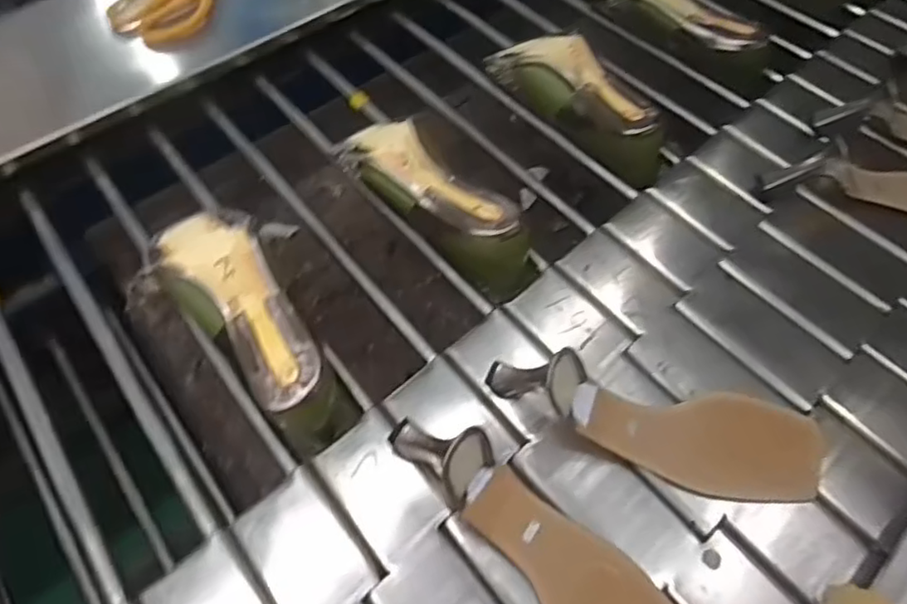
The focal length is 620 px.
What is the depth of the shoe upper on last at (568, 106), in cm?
63.4
